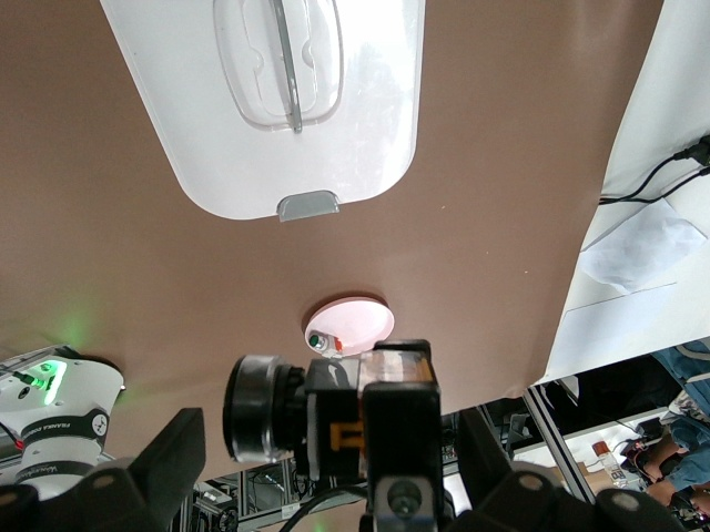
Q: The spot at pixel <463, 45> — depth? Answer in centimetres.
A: 53 cm
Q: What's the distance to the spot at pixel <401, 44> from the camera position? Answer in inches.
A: 14 in
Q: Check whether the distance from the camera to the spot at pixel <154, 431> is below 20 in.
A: no
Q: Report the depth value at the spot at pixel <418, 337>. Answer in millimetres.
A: 996 mm
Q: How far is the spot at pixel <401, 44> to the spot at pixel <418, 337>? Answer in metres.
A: 0.73 m
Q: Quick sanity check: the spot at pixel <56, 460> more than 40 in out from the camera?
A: no
